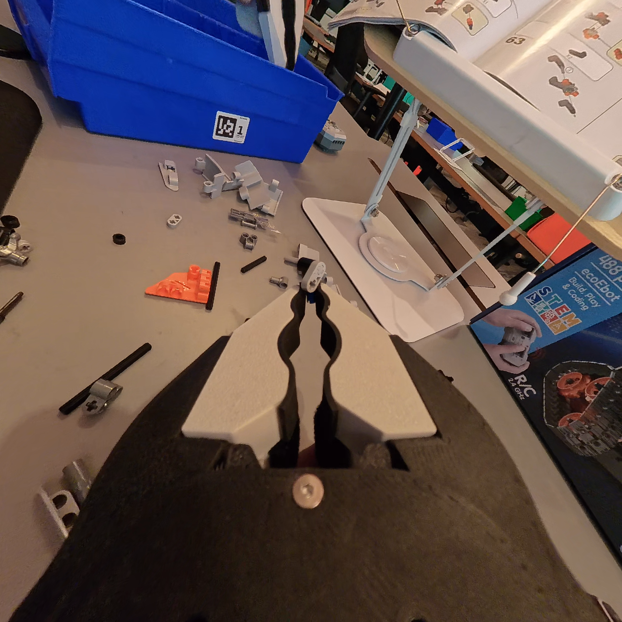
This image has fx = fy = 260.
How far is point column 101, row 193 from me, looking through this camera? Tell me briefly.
20.5 cm, roughly.
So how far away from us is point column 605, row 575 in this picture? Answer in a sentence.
It's about 20.2 cm away.
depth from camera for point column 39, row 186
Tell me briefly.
18.5 cm.
